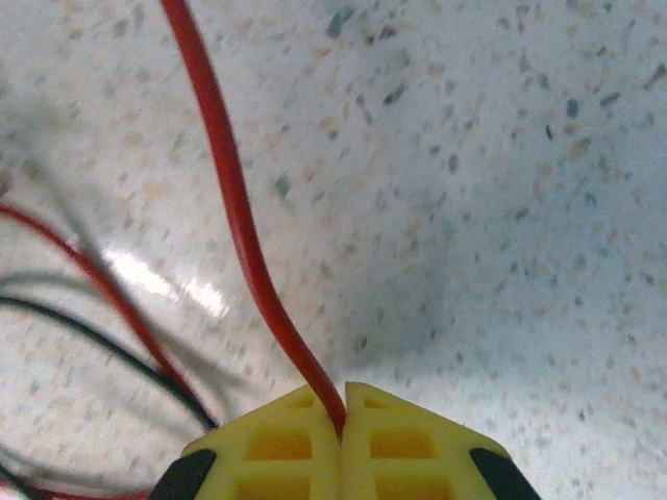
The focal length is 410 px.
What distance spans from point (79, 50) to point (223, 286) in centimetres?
5.3

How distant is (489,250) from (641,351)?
50 millimetres

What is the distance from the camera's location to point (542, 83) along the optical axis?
0.252 feet

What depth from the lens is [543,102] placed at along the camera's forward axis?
7.8 cm

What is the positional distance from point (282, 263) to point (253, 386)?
0.116ft

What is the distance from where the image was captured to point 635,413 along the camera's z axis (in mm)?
108

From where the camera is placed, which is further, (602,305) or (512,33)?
(602,305)

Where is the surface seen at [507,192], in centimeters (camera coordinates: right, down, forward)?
(3.6, -1.3, 8.5)

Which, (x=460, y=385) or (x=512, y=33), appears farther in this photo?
(x=460, y=385)

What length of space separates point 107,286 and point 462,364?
0.282ft

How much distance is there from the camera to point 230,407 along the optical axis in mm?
106

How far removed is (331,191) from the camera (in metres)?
0.084

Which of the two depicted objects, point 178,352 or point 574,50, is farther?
point 178,352

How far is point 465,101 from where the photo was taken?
0.078 meters

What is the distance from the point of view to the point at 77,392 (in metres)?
0.103

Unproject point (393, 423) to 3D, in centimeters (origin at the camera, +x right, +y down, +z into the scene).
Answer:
(1.0, 3.0, 7.2)

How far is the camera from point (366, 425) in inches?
2.78

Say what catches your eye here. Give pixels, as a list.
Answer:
- red cable (235, 208)
- black strand (104, 344)
